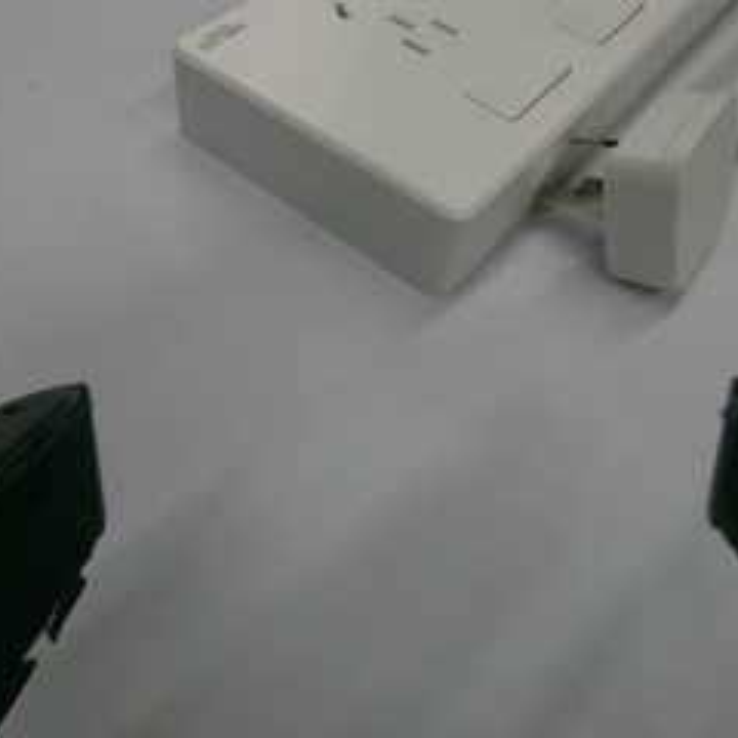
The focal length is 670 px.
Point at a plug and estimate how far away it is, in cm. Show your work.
Pixel: (668, 189)
Edge pixels: (654, 287), (682, 92)
Apparent span = √((682 − 654)² + (287 − 92)²) = 197 px
Physical span ≈ 4.3 cm
Depth = focal length × physical span ÷ apparent span = 670 × 4.3 ÷ 197 = 14.6 cm
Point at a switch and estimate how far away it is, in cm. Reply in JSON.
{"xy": [533, 69], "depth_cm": 16.3}
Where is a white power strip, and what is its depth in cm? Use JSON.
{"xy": [395, 109], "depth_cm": 15.1}
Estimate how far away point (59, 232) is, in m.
0.16
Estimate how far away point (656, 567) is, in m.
0.12
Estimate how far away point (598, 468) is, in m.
0.13
